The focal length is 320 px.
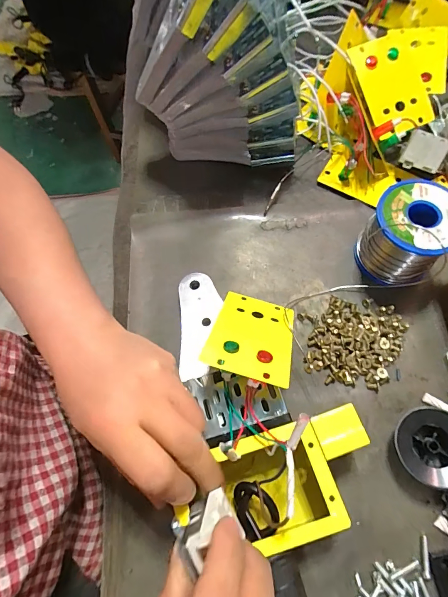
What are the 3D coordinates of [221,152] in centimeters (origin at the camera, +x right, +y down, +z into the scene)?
(-0.2, -15.2, 32.8)

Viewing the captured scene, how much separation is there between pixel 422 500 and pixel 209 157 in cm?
34.7

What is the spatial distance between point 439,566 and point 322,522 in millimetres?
97

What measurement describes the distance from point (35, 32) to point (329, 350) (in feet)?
6.191

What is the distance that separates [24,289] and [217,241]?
0.162 metres

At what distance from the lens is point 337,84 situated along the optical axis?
31.2 cm

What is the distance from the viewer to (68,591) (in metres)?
0.257

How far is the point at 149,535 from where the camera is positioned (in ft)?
0.778

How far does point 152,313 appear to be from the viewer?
0.953 ft

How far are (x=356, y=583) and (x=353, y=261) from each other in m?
0.235

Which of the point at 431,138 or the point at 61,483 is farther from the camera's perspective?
the point at 431,138

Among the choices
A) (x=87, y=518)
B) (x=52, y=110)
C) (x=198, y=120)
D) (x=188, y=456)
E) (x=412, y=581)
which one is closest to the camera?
(x=188, y=456)

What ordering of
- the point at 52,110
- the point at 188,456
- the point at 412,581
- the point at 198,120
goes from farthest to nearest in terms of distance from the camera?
the point at 52,110 > the point at 198,120 > the point at 412,581 > the point at 188,456

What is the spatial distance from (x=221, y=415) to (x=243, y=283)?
114 millimetres

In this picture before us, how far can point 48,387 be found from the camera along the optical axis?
0.266m

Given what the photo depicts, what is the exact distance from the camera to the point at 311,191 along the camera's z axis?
325mm

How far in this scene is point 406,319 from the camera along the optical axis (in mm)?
271

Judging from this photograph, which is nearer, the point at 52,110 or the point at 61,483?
the point at 61,483

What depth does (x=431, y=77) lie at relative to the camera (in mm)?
306

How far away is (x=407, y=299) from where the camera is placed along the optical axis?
0.275 m

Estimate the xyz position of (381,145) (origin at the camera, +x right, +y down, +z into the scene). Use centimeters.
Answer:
(15.7, -15.3, 31.1)

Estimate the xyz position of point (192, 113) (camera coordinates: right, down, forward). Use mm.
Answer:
(-29, -171, 291)

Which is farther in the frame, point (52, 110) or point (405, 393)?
point (52, 110)
